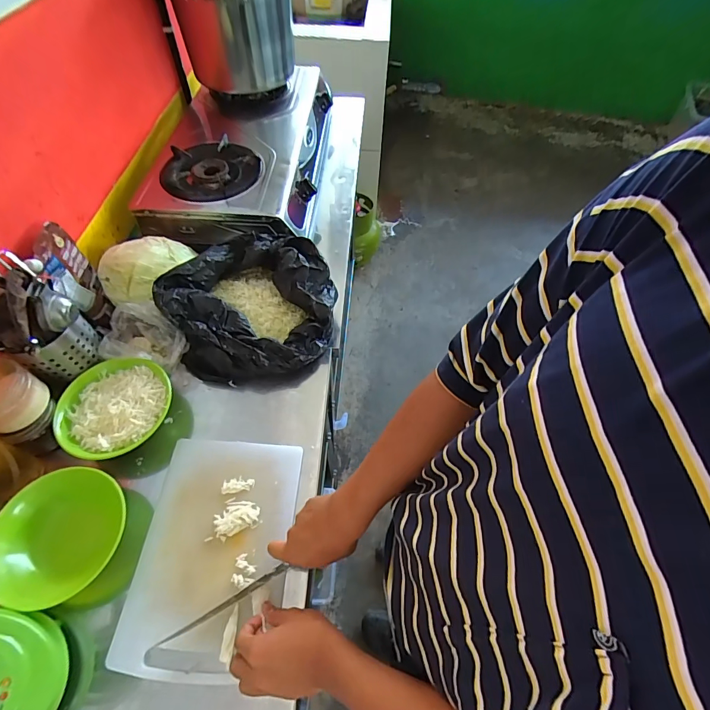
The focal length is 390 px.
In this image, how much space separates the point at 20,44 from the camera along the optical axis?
0.60 m

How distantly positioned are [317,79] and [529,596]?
120.7 cm

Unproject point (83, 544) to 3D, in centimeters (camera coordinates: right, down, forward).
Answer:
(-37.7, 26.3, 54.6)

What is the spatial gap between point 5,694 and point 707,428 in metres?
0.68

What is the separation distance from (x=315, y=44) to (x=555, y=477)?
154.1 cm

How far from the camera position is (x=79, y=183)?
2.450 ft

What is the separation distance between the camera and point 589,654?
19.4 centimetres

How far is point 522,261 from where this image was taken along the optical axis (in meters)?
1.99

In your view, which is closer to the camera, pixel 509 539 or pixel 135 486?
pixel 509 539

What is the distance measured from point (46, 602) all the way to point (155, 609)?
0.423 feet

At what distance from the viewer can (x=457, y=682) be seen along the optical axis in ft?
0.98

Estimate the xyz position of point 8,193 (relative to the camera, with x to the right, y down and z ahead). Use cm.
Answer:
(-53.7, -25.1, 60.9)

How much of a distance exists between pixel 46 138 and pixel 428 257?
159.9 cm

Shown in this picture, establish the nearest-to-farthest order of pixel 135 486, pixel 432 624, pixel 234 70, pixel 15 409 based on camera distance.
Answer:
pixel 432 624
pixel 15 409
pixel 135 486
pixel 234 70

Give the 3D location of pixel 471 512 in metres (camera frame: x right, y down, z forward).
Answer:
(0.091, 0.122, 0.306)

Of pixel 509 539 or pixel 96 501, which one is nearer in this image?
pixel 509 539

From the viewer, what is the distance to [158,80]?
95.6 cm

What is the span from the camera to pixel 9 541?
50.6cm

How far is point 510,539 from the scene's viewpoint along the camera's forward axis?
26.2 cm

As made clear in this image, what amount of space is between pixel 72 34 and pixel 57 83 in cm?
9.7

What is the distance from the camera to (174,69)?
1.01 m

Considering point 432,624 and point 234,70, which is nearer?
point 432,624

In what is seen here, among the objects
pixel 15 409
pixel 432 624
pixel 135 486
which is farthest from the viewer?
pixel 135 486
